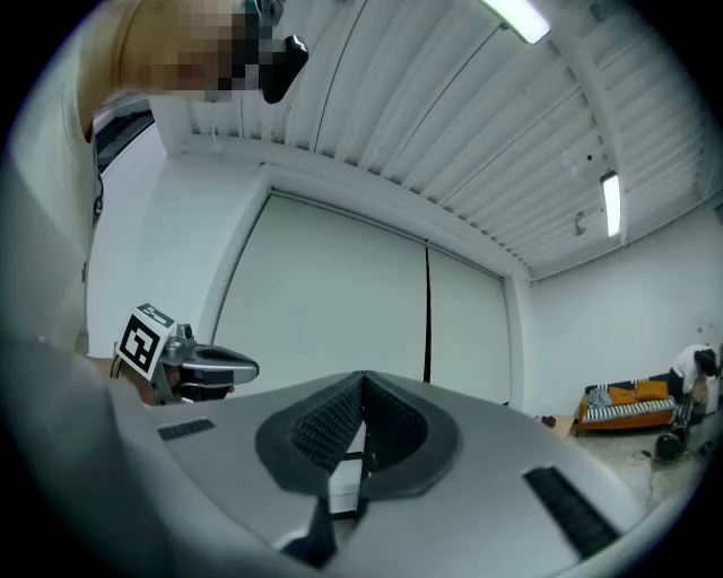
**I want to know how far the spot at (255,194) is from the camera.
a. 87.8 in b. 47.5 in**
b

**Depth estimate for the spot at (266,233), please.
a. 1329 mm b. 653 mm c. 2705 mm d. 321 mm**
a

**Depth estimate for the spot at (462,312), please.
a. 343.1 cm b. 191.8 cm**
b

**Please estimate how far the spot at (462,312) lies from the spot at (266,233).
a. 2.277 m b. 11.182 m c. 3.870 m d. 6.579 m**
a

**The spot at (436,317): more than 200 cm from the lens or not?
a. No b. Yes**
a

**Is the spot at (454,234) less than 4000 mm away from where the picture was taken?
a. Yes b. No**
a

